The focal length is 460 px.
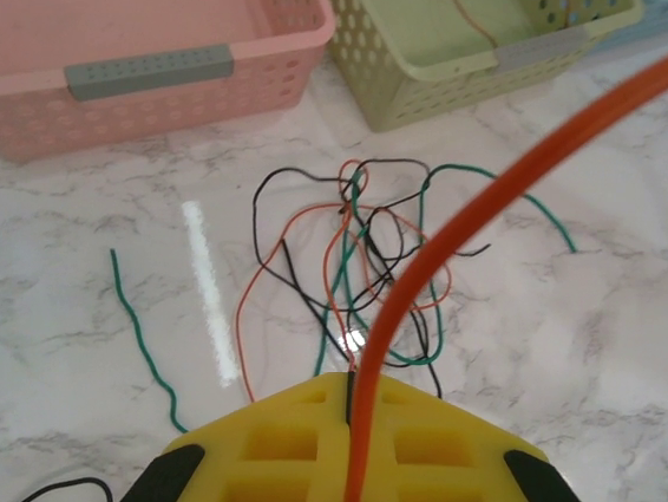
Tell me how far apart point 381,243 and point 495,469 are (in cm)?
26.2

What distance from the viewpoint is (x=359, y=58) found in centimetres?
31.5

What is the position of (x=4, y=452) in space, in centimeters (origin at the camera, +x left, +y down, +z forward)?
(17.2, 10.5, 24.2)

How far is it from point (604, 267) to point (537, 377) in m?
0.109

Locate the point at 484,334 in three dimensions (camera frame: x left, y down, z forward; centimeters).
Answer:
(-10.4, 5.8, 31.4)

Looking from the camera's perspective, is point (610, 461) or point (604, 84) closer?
point (610, 461)

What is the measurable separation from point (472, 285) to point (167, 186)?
0.716ft

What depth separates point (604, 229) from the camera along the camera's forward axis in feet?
1.184

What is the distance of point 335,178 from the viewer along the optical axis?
1.069ft

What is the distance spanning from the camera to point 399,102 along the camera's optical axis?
11.68 inches

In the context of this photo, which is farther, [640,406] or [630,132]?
[630,132]

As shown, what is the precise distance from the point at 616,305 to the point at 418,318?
163 mm

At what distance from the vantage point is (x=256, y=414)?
0.243 ft

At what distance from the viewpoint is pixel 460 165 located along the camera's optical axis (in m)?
0.351

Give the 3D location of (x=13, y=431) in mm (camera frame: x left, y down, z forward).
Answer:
(170, 96, 246)

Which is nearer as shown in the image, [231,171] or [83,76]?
[83,76]

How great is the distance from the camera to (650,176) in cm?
38.8

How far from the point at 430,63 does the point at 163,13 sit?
205 mm

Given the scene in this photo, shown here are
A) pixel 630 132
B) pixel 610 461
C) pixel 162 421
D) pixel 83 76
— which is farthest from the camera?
pixel 630 132

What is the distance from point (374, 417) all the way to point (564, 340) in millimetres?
302

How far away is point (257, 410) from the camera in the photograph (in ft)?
0.246

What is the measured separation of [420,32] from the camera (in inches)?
14.89

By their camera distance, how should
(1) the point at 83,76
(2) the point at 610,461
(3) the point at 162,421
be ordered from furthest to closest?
1. (2) the point at 610,461
2. (3) the point at 162,421
3. (1) the point at 83,76
